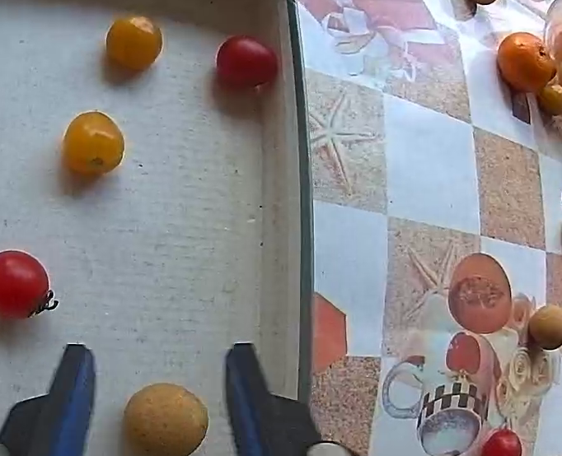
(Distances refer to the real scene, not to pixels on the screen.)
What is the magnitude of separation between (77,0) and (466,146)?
21.1 centimetres

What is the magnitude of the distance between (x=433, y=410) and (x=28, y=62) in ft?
0.773

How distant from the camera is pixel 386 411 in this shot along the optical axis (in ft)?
0.711

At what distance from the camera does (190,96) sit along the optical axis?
198 millimetres

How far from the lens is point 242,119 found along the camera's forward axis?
20.7 cm

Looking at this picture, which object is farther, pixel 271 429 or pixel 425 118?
pixel 425 118

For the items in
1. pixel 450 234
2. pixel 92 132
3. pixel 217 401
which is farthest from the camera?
pixel 450 234

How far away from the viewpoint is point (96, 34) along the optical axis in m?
0.185

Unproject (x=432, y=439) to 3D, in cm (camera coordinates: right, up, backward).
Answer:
(7.8, -10.1, -22.6)

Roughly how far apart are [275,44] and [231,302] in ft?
0.348

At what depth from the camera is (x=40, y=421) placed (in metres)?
0.080

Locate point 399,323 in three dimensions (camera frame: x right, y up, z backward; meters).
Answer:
(0.055, -0.043, -0.227)

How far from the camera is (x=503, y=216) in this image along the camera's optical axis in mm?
274

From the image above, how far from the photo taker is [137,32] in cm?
17.5

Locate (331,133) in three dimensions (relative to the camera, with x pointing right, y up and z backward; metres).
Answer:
(0.024, 0.042, -0.229)

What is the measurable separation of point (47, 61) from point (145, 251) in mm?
84

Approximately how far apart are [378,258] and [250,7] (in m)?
0.126

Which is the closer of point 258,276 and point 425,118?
point 258,276

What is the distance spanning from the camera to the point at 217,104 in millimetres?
203

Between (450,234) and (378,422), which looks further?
(450,234)

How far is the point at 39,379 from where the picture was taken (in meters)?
0.152

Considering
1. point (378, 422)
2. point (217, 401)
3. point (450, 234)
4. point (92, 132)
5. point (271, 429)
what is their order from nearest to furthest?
point (271, 429), point (92, 132), point (217, 401), point (378, 422), point (450, 234)

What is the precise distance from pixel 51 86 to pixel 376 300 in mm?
163
